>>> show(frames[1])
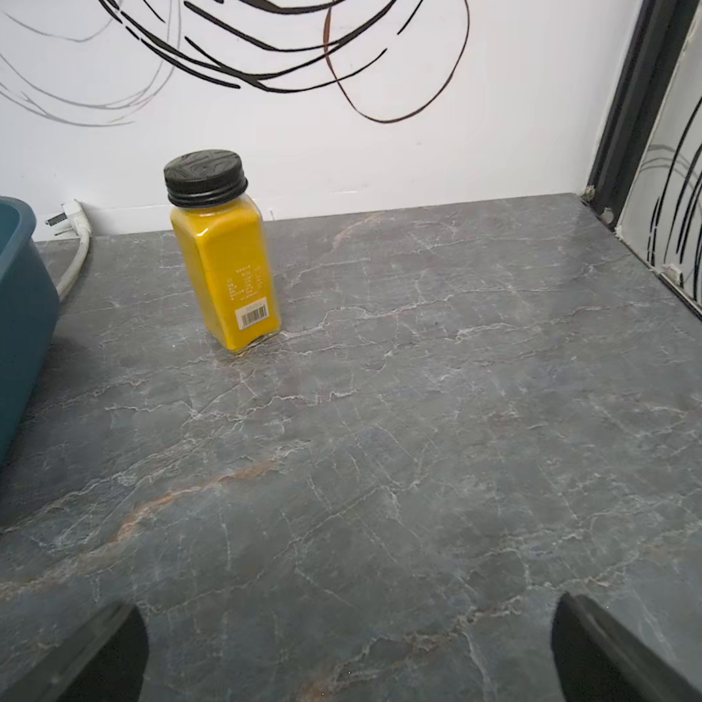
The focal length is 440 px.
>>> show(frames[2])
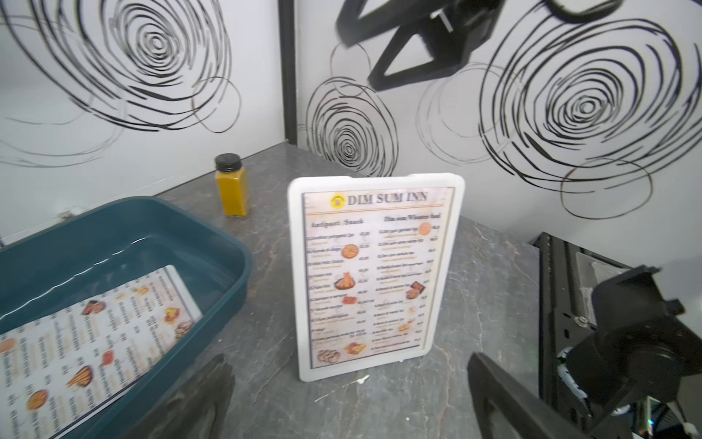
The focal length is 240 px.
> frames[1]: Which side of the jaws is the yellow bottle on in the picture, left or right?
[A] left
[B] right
A
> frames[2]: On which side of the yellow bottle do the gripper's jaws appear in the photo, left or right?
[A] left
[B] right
B
